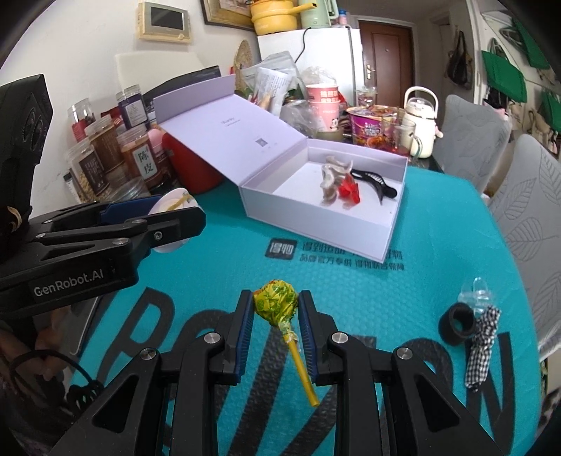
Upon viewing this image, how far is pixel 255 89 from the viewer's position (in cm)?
58.1

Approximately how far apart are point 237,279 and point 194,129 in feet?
0.922

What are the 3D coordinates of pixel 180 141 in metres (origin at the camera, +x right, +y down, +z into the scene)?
(-0.166, -0.170, 0.321)

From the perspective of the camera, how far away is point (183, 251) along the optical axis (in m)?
0.315

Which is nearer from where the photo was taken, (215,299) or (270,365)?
(270,365)

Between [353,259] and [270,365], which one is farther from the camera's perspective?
[353,259]

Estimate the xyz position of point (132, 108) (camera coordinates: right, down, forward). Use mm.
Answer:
(-295, -271, 312)

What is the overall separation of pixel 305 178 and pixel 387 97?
3755 millimetres

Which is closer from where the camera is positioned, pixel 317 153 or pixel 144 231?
pixel 144 231

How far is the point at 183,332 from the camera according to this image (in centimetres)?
21.7

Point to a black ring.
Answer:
[460, 322]

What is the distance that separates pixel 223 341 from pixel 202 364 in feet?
0.050

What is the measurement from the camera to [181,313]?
235mm

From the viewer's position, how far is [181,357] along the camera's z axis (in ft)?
0.216

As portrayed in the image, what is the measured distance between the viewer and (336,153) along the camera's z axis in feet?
1.357

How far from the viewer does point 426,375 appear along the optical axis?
0.049 m

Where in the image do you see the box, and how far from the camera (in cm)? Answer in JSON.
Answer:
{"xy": [315, 224], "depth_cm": 27.5}

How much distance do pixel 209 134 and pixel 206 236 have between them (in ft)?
0.603

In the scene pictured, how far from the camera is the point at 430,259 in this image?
235mm

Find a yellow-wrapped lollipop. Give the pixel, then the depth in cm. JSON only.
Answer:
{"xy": [275, 301], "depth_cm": 10.9}
